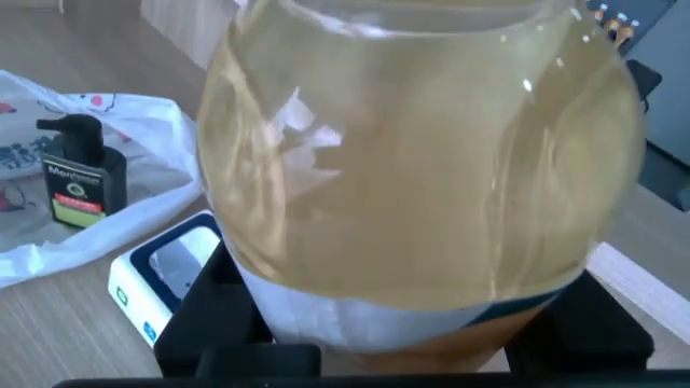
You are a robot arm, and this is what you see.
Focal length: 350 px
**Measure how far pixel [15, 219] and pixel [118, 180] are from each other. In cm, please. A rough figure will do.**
About 12 centimeters

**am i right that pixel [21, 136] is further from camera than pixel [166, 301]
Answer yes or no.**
Yes

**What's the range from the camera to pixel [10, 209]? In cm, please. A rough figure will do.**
About 37 centimeters

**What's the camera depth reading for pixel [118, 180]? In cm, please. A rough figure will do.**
About 37 centimeters

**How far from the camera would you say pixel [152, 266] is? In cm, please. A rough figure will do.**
About 34 centimeters

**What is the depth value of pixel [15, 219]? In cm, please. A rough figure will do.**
About 37 centimeters

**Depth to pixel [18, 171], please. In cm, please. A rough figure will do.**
About 39 centimeters

